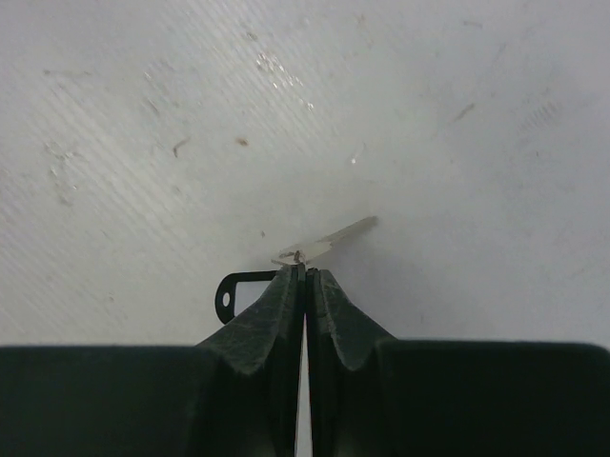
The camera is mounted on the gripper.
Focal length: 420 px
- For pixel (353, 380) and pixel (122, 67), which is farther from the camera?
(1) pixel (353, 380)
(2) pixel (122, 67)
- (2) pixel (122, 67)
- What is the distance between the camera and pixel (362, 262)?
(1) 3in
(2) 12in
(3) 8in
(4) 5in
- (3) 8in
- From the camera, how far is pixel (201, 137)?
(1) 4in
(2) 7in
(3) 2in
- (2) 7in
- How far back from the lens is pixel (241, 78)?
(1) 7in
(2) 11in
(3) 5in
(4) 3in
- (1) 7in
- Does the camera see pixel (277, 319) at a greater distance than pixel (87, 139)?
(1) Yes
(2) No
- (2) No
